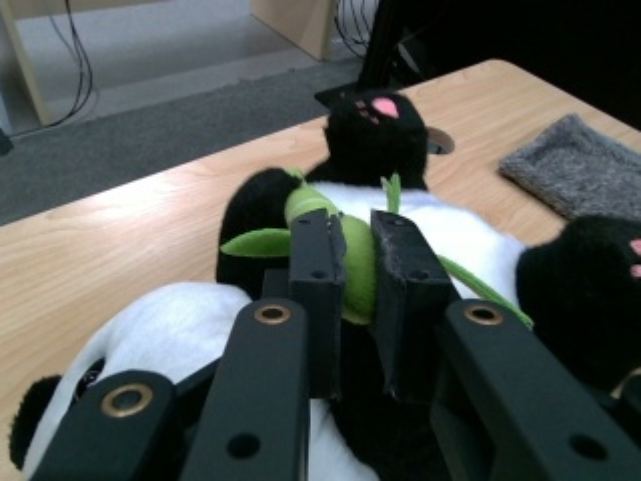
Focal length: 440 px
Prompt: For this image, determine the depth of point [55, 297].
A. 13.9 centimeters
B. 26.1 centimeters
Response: B

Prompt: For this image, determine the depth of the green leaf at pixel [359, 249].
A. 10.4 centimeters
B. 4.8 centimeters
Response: A

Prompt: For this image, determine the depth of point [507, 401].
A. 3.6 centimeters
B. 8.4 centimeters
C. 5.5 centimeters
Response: C

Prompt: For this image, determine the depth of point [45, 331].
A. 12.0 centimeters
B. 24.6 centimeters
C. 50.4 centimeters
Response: B

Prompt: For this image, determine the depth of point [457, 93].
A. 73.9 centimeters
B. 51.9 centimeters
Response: B

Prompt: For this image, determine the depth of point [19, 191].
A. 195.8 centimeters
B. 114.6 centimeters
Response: B

